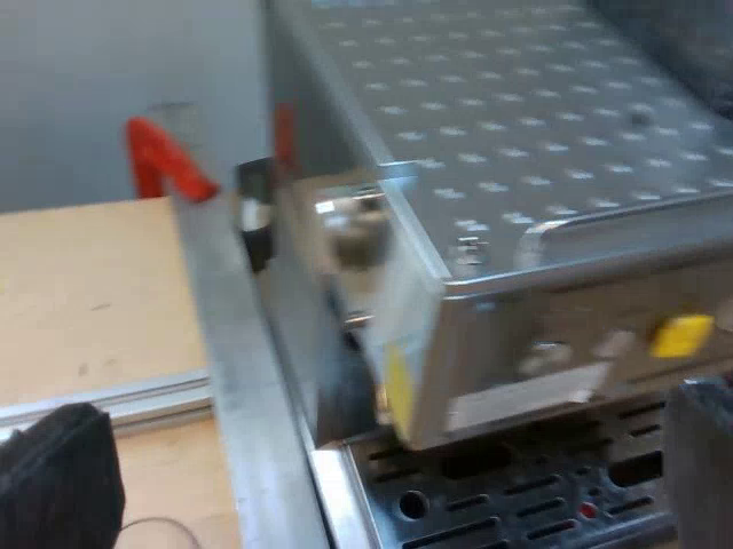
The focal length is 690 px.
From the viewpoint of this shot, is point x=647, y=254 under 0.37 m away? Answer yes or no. Yes
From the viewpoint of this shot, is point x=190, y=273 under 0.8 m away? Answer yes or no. Yes
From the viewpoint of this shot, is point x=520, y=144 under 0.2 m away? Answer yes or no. No
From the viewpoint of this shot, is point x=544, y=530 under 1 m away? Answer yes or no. Yes
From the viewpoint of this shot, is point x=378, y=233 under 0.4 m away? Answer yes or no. Yes
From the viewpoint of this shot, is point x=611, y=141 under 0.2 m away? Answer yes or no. No
